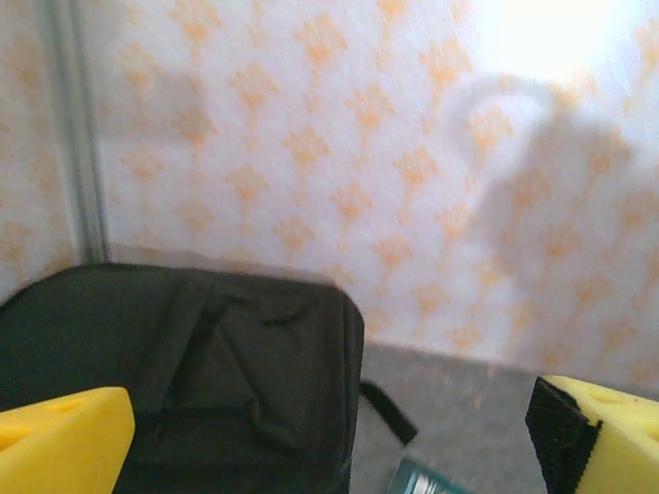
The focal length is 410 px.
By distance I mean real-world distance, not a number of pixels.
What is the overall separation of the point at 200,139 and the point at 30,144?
0.187 meters

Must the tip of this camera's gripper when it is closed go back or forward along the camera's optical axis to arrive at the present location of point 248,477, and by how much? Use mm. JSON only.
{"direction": "forward", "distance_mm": 233}

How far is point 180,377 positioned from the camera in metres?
0.405

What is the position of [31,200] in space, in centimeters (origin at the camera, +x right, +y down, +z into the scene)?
(-34.7, -5.7, 47.4)

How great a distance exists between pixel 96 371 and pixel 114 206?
0.264 meters

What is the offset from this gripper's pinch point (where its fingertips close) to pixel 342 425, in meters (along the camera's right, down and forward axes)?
(0.015, 0.129, 0.278)

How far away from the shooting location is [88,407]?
3.11 inches

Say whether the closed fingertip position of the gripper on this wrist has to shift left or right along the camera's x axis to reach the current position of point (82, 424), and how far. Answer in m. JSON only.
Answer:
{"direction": "left", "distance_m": 0.047}

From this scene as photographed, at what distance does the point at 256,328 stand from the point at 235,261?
0.167 m

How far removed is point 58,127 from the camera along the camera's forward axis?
48.8 cm

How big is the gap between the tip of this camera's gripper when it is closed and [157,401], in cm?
34.7

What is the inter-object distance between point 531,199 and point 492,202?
0.159 feet

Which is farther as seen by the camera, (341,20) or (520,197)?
(520,197)

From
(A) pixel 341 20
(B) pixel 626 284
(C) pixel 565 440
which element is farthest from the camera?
(B) pixel 626 284

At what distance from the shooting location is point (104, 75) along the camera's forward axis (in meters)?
0.493

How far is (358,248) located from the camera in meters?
0.573

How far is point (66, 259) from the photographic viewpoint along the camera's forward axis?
0.556m

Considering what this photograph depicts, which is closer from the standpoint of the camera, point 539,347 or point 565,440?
point 565,440

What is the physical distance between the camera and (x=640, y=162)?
0.481 meters

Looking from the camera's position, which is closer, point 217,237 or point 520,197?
point 520,197

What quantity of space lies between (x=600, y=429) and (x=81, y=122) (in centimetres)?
59.0

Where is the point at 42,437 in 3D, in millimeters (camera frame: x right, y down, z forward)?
(-48, 32, 68)

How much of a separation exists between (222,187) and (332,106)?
0.601 ft

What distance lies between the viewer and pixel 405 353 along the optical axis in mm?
627

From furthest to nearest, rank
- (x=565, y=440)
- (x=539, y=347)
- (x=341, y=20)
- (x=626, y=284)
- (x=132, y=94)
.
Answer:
(x=539, y=347) → (x=626, y=284) → (x=132, y=94) → (x=341, y=20) → (x=565, y=440)

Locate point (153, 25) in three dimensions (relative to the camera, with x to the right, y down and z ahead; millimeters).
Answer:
(-196, -256, 461)

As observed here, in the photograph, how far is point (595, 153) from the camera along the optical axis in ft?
1.581
